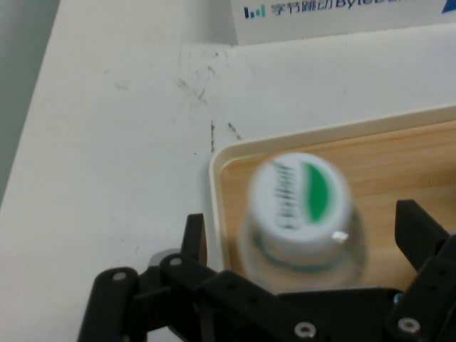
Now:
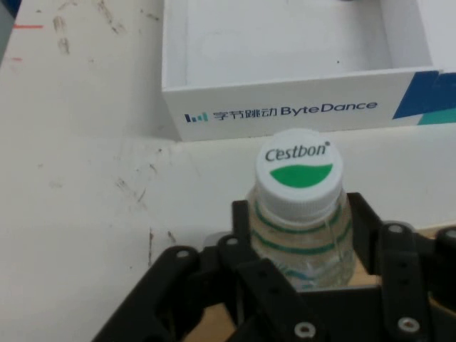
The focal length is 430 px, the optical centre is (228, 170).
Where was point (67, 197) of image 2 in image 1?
[132, 98]
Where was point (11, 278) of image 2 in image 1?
[85, 166]
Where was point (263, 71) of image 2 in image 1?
out of view
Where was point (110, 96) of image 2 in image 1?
[166, 10]
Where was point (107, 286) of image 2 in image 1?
[174, 169]
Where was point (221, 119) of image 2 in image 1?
[278, 14]
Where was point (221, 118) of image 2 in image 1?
[278, 13]
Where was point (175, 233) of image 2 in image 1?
[235, 124]
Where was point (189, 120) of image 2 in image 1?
[248, 16]
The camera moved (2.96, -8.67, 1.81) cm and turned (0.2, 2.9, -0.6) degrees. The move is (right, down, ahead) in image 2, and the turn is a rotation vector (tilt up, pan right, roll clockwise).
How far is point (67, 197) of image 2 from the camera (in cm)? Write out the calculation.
In image 1: (132, 98)
Lens distortion: small
Corrected for the turn = (132, 98) rotated by (-0.2, -2.9, 0.6) degrees = (110, 98)
Parallax in y = 98 − 197 = -99 px
Pixels from centre = 98 − 170 = -72 px
Depth = (focal length × move down − pixels from centre × move ahead) / parallax = (430 × (-8.67) − (-72) × 1.81) / (-99) = (-3728.1 − (-130.32)) / (-99) = -3597.78 / (-99) = 36.3 cm
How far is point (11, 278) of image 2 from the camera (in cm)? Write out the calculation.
In image 1: (85, 166)
Lens distortion: small
Corrected for the turn = (85, 166) rotated by (-0.2, -2.9, 0.6) degrees = (60, 166)
Parallax in y = 166 − 278 = -112 px
Pixels from centre = 166 − 170 = -4 px
Depth = (focal length × move down − pixels from centre × move ahead) / parallax = (430 × (-8.67) − (-4) × 1.81) / (-112) = (-3728.1 − (-7.24)) / (-112) = -3720.86 / (-112) = 33.2 cm
